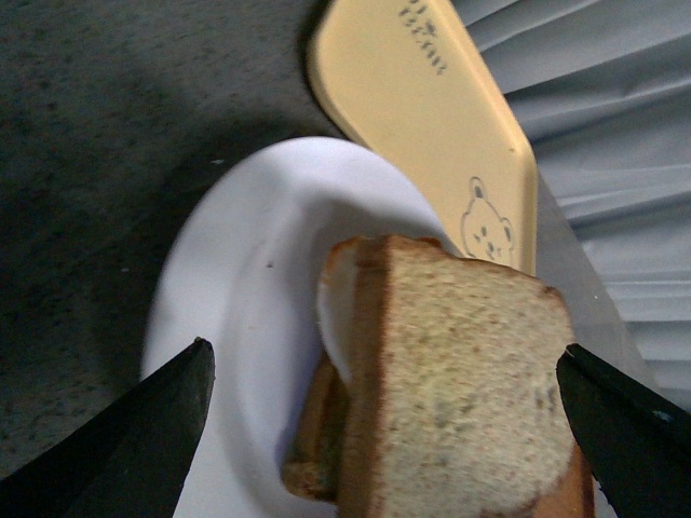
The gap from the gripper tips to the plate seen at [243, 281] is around 0.078 m.
